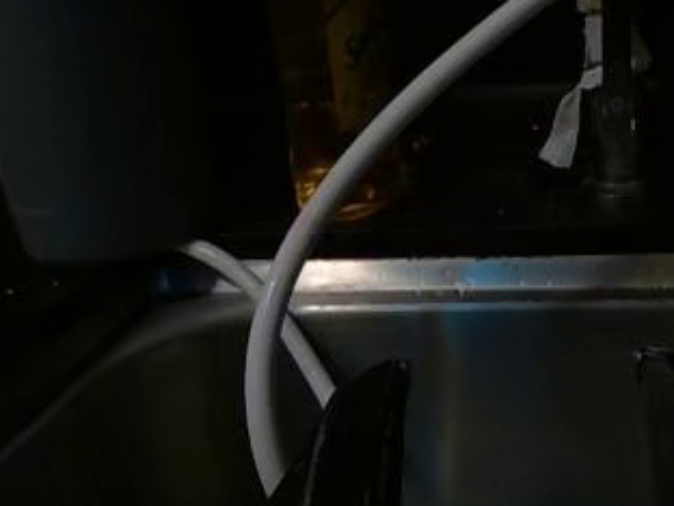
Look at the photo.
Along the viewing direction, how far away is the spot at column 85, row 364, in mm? 419 millimetres or so.
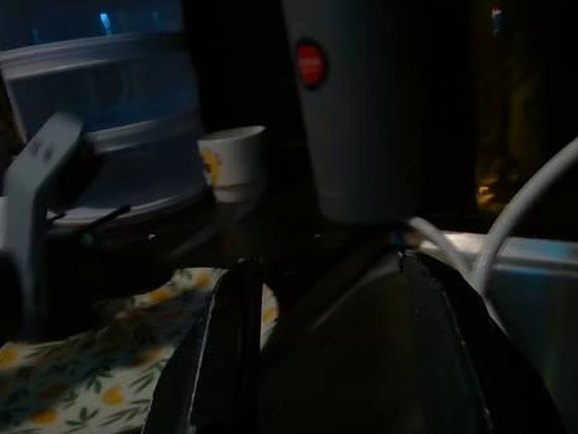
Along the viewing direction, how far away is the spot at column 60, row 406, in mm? 293 millimetres or so.
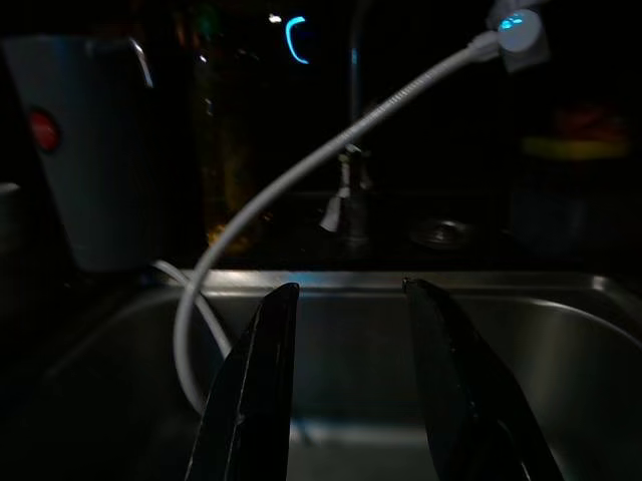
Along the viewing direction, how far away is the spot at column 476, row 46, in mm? 300 millimetres or so.
